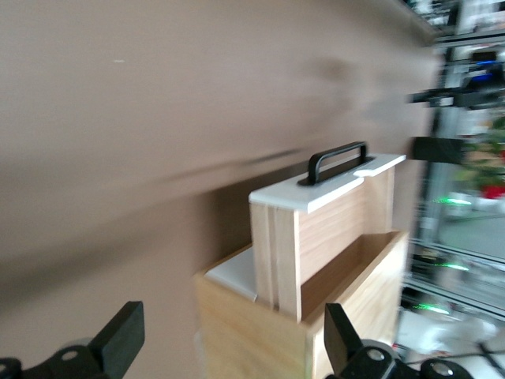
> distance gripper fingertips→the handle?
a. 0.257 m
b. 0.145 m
a
